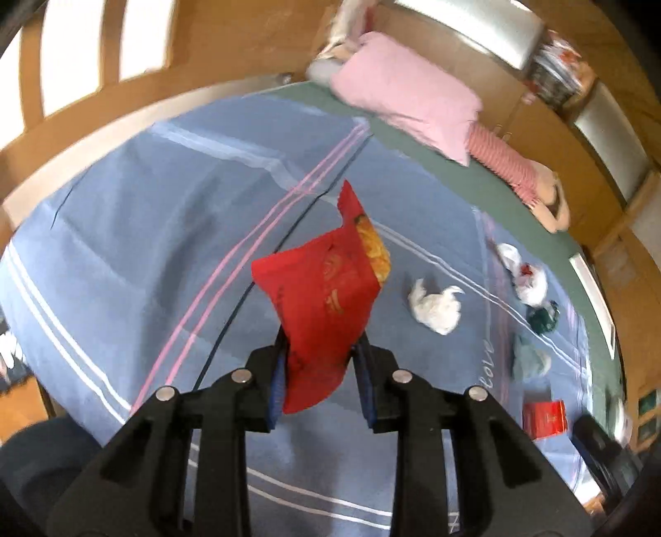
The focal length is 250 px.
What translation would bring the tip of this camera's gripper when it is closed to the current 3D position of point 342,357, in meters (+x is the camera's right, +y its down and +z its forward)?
(0.009, -0.001, -0.041)

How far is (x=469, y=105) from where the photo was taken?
2.198 feet

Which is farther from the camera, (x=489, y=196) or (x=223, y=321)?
(x=489, y=196)

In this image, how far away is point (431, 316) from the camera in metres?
0.237

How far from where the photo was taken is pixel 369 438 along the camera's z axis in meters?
0.164

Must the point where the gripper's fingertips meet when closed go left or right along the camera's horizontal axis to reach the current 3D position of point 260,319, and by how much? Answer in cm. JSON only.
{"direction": "left", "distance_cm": 4.8}

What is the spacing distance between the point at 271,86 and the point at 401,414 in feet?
2.763

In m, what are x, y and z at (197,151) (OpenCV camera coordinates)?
(-0.172, -0.160, 0.300)

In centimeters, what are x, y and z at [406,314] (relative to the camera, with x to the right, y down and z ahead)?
(9.0, 5.0, 25.1)

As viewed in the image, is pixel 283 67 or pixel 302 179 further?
pixel 283 67

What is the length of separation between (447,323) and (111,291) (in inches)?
12.70

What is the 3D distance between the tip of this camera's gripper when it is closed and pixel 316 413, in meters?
0.084

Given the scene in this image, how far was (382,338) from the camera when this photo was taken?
0.225 meters

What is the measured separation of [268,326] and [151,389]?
108 millimetres

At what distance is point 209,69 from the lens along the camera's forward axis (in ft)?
1.262

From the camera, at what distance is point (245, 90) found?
1.759ft

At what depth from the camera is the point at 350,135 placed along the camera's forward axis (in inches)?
18.19

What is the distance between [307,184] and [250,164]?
82mm

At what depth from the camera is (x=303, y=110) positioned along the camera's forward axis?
48.3 centimetres

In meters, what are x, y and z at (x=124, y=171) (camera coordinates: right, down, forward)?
(-0.258, -0.124, 0.243)

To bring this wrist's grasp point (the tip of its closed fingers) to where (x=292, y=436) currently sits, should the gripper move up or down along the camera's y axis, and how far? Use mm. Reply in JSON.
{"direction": "down", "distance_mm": 87}

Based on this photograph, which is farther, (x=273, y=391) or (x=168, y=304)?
(x=168, y=304)

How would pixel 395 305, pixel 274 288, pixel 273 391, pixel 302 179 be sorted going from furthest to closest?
1. pixel 302 179
2. pixel 395 305
3. pixel 274 288
4. pixel 273 391

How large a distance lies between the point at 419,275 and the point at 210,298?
0.763 ft

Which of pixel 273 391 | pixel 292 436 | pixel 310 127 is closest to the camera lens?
pixel 273 391

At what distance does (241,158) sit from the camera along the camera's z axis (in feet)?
1.027

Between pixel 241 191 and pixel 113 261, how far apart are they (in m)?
0.164
